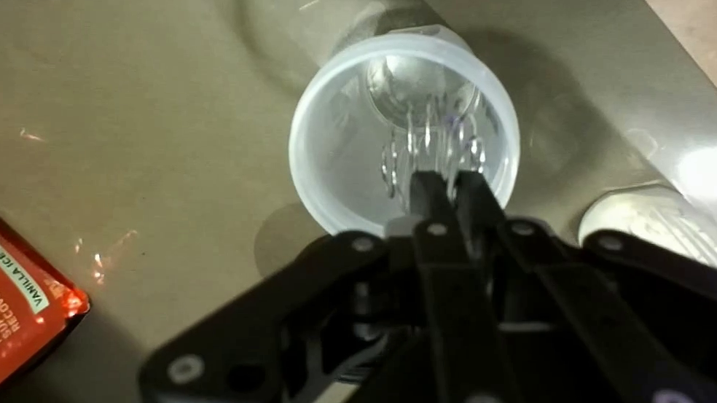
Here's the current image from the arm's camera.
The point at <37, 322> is 0.046 metres above the table.
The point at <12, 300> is 0.052 metres above the table.
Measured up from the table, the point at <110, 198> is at 0.000 metres.
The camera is 0.324 metres above the table.
